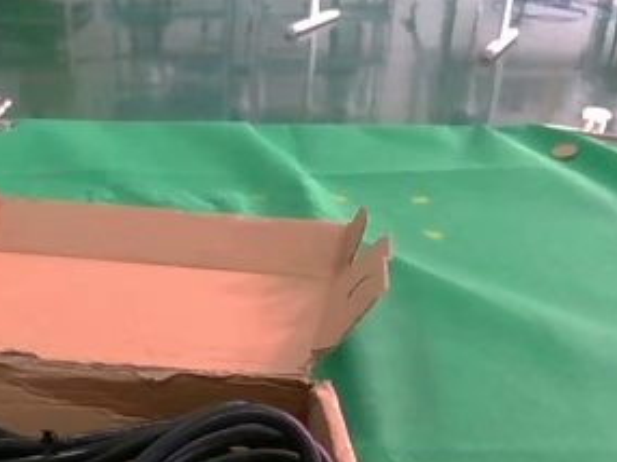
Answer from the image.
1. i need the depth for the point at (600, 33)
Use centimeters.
367.0
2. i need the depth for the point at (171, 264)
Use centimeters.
49.7
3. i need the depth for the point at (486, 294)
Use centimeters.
48.1
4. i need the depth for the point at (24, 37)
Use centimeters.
359.6
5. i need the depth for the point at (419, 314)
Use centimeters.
46.0
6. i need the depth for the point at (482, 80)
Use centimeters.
311.6
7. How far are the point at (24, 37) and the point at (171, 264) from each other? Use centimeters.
340.1
